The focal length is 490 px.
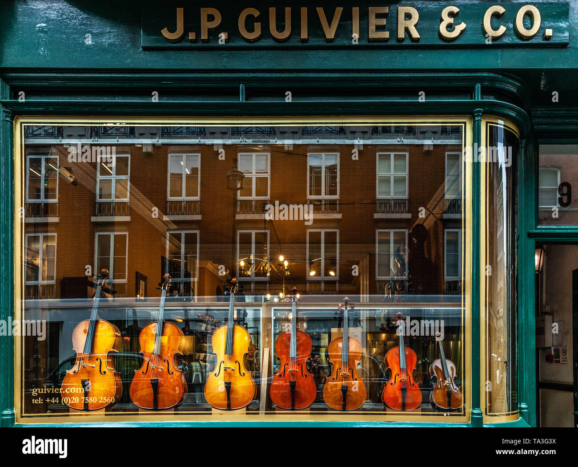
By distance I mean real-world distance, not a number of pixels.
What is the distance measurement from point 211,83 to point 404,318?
3.46 m

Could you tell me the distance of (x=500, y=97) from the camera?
5.21 m

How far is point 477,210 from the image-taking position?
5105 mm

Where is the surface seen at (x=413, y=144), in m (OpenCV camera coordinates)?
(1.41, -1.01, 5.52)

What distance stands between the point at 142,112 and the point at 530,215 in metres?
4.45

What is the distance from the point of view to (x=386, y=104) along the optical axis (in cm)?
516

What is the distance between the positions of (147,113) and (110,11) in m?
1.15

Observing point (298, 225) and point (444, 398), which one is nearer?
point (444, 398)

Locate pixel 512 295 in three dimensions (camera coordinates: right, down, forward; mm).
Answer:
(2397, 663, 5230)

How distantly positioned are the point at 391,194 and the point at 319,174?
0.93m

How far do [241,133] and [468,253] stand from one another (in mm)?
2789

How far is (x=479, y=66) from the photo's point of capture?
5082 mm

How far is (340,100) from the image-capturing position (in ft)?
17.2

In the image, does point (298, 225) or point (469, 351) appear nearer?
point (469, 351)

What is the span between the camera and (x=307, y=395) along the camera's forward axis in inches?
207

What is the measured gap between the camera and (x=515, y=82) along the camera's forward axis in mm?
5168

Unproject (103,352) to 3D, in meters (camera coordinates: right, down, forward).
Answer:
(-1.97, 1.27, 5.18)

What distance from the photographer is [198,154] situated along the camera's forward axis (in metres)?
5.82

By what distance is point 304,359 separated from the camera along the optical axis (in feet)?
17.8

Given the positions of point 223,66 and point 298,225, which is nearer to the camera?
point 223,66

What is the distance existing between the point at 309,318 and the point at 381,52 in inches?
123
